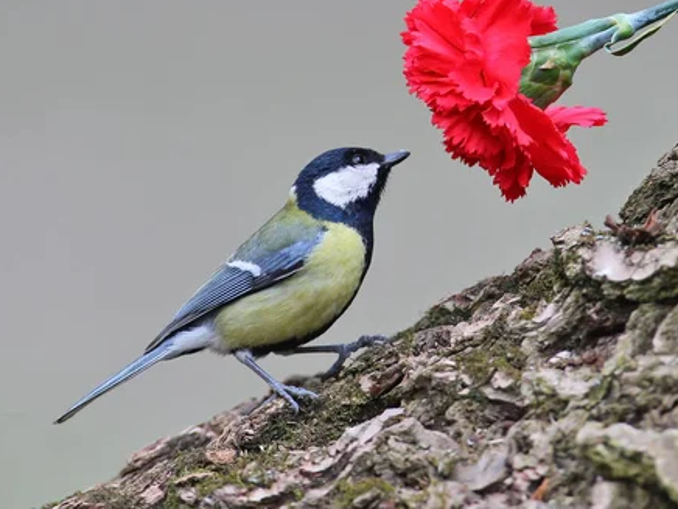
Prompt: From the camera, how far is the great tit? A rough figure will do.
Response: Approximately 0.49 meters.

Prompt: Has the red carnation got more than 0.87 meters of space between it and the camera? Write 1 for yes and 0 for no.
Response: 0

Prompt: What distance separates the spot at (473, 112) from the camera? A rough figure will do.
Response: Looks like 0.36 meters.

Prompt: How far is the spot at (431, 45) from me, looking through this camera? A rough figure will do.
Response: That's 0.36 meters.

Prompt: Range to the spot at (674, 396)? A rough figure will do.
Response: Close to 0.31 meters.

